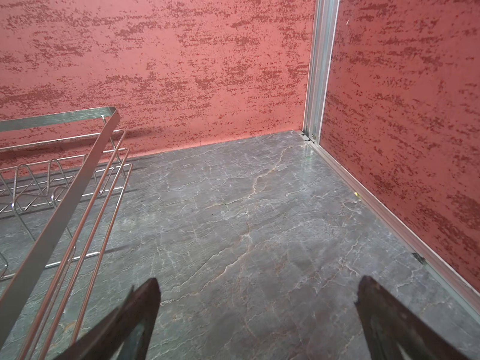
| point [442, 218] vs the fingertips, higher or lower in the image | higher |
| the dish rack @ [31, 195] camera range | 33.1 cm |
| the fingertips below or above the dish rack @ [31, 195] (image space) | below |
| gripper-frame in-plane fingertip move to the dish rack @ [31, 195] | left by 37.0 cm, down by 8.7 cm |
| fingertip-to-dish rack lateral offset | left by 37.0 cm |
